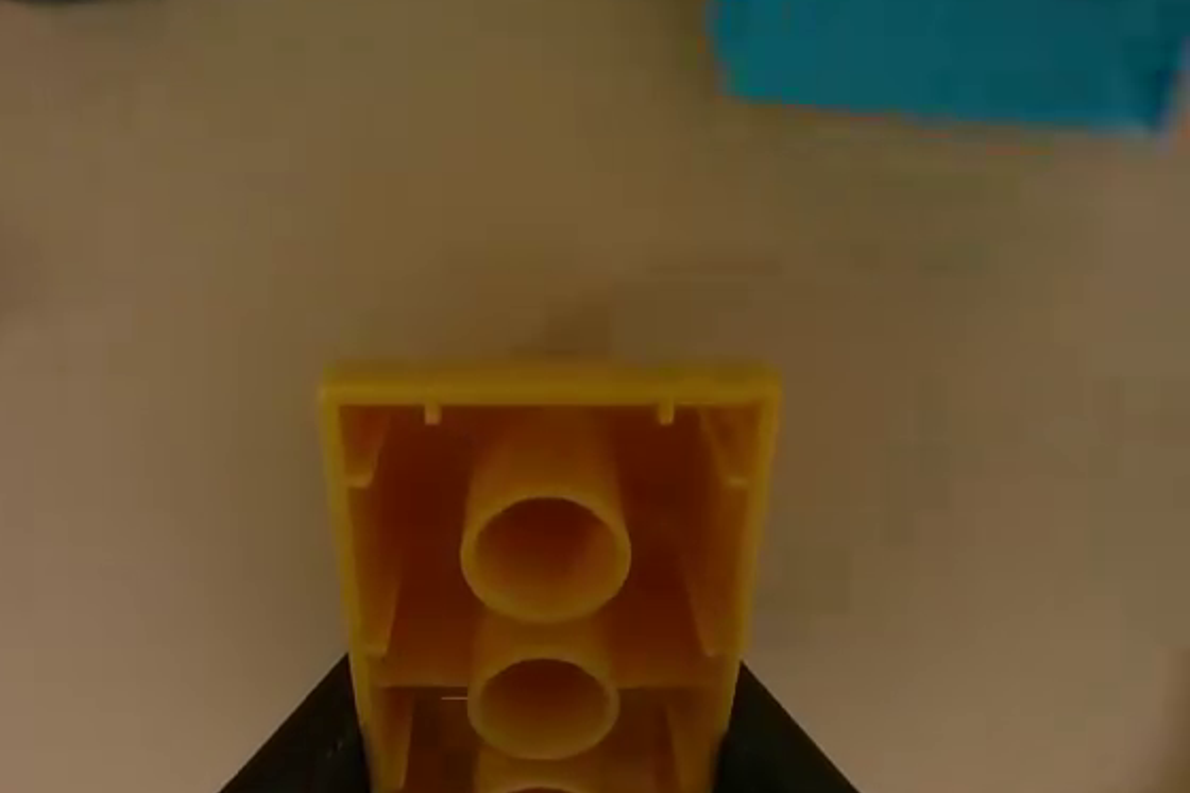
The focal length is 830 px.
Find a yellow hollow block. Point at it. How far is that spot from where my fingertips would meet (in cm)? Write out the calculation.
Where the fingertips would meet: pixel (532, 685), depth ≈ 9.5 cm
Yellow hollow block: pixel (553, 387), depth ≈ 6.5 cm
Forward = object depth - fingertip depth = 6.5 - 9.5 = -3.0 cm
Right of the fingertips ≈ 0.2 cm
Down from the fingertips ≈ -3.4 cm
Total distance = √(forward² + right² + down²) = √((-3.0)² + 0.2² + (-3.4)²) = 4.5 cm
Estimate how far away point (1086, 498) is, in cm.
9.9
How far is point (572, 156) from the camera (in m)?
0.083
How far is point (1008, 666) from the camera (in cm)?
10.6
